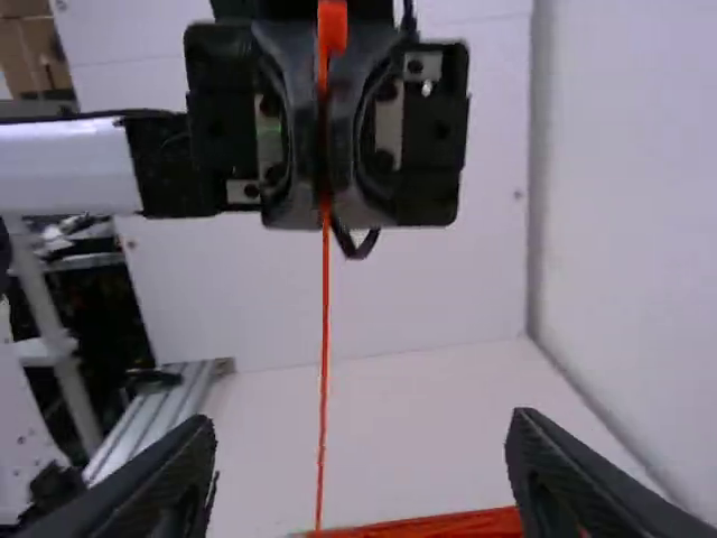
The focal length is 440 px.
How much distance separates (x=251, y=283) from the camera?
2.813 ft

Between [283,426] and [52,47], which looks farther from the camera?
[52,47]

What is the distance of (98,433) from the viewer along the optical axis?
3.854 feet

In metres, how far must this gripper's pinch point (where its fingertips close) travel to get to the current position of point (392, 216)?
0.081

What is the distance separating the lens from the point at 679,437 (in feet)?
1.806

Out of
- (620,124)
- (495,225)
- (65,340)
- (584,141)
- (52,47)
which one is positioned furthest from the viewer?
(52,47)

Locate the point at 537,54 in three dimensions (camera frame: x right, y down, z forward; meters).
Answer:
(0.311, -0.386, 0.766)

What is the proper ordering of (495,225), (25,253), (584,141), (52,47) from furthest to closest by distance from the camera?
(52,47)
(25,253)
(495,225)
(584,141)

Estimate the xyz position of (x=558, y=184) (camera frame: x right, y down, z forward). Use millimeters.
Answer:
(353, -160, 777)

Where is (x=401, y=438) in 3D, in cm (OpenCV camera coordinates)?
(6.5, 25.7, 68.6)

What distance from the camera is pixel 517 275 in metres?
0.892

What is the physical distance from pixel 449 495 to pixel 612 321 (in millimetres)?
357

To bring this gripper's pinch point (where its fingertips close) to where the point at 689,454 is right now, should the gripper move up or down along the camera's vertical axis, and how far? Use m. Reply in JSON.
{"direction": "down", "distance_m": 0.187}

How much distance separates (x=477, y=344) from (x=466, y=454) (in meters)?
0.318

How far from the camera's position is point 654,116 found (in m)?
0.532

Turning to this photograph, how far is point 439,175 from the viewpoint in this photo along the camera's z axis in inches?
6.59

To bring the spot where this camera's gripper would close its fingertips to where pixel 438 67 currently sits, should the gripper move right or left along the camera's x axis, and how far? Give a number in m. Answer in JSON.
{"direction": "right", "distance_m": 0.028}

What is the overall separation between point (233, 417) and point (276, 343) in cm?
17.6

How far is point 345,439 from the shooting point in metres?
0.699

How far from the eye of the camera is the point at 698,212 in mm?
486

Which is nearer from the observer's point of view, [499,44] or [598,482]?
[598,482]

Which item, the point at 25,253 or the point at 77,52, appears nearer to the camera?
the point at 77,52

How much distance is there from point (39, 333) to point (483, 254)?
107.1 centimetres

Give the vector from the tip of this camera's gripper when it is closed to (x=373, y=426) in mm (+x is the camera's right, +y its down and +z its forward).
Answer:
(22, 215, 626)

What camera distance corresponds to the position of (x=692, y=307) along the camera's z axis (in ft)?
1.662

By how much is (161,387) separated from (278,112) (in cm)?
81.0

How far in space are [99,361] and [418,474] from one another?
5.926ft
